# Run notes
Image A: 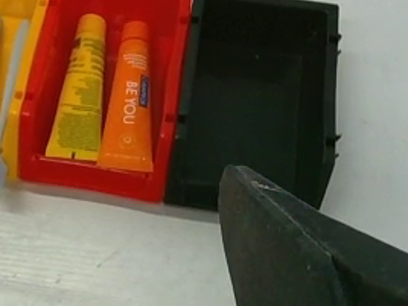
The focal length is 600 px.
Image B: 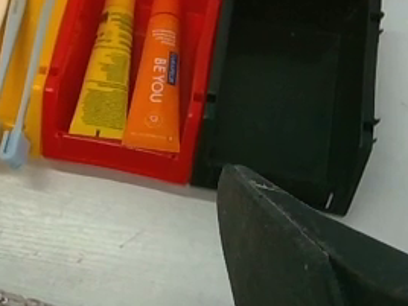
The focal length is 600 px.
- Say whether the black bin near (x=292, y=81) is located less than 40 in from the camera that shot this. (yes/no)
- yes
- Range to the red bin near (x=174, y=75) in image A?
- 19 in
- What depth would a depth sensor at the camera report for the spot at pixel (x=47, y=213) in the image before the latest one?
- 20 in
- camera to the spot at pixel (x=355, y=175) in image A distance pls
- 22 in
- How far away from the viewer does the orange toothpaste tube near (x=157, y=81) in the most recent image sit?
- 19 in
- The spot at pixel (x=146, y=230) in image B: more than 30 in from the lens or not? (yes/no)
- no
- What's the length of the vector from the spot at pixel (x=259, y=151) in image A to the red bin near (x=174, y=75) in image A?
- 5 in
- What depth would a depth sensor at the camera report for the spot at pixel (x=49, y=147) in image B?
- 19 in
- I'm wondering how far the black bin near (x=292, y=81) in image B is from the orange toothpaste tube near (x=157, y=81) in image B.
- 5 in
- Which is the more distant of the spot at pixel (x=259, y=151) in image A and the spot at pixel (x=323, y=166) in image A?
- the spot at pixel (x=259, y=151) in image A
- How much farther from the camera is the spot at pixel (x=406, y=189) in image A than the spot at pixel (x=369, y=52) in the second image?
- 3 in
